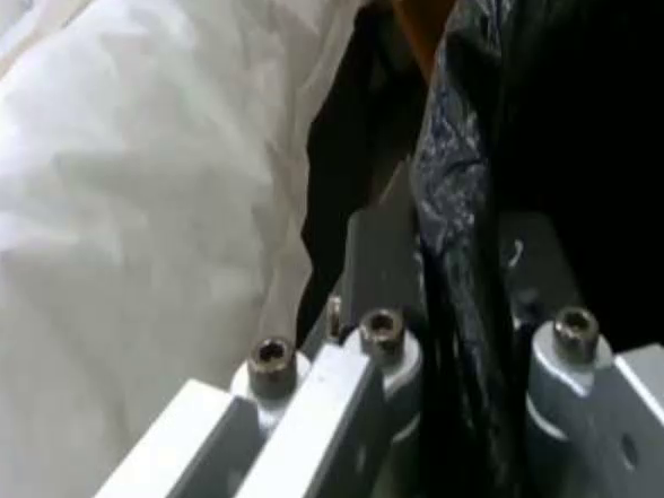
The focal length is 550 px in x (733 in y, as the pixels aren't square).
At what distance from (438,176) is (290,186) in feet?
1.322

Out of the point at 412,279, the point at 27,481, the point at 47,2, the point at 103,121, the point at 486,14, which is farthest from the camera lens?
the point at 47,2

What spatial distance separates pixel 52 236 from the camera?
29.9cm

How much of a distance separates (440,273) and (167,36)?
0.411 m

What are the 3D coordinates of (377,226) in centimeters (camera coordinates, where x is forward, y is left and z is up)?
(12.1, -1.0, 0.4)

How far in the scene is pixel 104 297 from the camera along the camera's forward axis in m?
0.306

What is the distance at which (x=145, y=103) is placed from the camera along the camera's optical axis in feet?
1.315

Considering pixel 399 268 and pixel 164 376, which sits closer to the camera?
pixel 399 268

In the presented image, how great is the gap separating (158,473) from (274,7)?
0.618m

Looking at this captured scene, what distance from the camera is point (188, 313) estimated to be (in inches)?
13.83

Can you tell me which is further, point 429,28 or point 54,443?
point 429,28

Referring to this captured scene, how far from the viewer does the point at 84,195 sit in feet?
1.068

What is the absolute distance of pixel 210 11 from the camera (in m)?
0.528

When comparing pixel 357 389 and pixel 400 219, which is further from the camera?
pixel 400 219

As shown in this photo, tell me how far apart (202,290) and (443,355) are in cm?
28.4

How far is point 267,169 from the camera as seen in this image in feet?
1.532

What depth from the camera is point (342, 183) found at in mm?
816

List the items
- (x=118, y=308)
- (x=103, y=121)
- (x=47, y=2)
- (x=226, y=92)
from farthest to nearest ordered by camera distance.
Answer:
(x=47, y=2)
(x=226, y=92)
(x=103, y=121)
(x=118, y=308)

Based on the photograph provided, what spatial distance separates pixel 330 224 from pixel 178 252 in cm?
38.5

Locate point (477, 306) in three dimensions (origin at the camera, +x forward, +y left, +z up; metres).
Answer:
(0.101, -0.027, -0.008)

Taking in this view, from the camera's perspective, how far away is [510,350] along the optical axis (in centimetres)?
9.8

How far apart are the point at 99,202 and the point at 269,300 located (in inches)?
5.49

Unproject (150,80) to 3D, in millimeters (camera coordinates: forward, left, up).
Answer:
(419, 134, 95)
